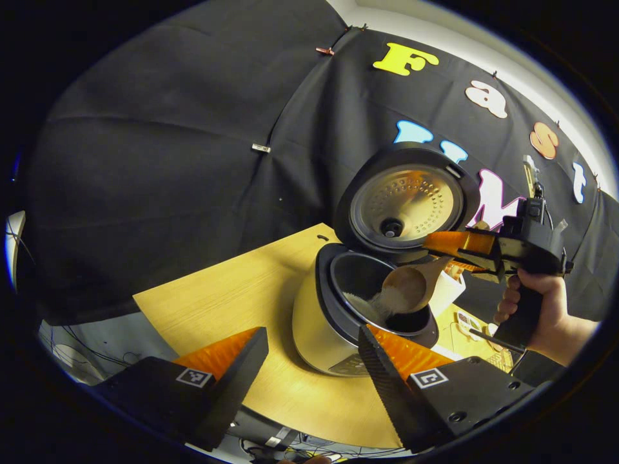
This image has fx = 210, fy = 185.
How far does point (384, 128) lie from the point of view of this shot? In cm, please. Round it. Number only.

75

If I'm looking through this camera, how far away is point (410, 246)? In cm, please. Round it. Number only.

38

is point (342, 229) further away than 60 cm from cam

No.

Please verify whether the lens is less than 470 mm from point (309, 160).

No.

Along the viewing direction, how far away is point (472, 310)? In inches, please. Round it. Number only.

28

